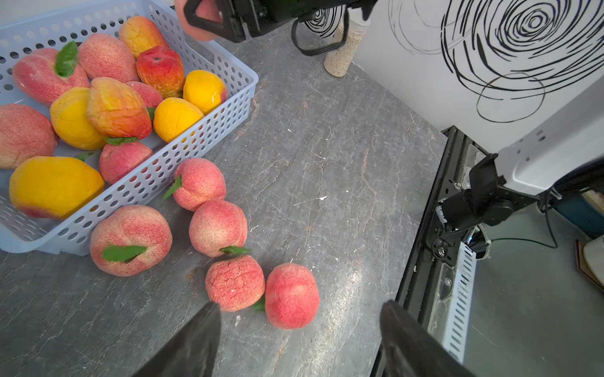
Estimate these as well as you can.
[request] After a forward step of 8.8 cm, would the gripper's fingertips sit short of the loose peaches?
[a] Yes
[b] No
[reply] a
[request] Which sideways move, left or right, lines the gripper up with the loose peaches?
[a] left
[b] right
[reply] a
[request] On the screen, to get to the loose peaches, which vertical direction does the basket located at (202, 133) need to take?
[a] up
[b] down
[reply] b
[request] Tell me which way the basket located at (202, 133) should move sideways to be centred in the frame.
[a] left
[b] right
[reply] b
